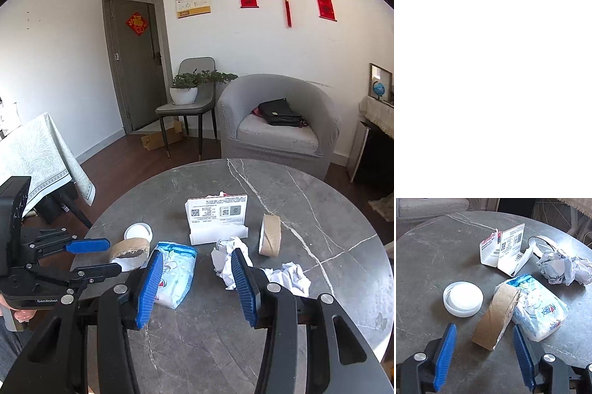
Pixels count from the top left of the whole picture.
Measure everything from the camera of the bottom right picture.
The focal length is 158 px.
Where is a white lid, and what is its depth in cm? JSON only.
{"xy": [463, 299], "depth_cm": 15.0}
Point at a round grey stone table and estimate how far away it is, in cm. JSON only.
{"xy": [435, 246], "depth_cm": 23.2}
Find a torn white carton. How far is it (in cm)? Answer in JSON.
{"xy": [506, 248], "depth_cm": 20.8}
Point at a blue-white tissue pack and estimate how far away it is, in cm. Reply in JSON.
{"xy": [540, 315], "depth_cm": 14.2}
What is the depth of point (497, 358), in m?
0.128
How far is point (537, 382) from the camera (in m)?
0.063
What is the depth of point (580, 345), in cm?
14.6
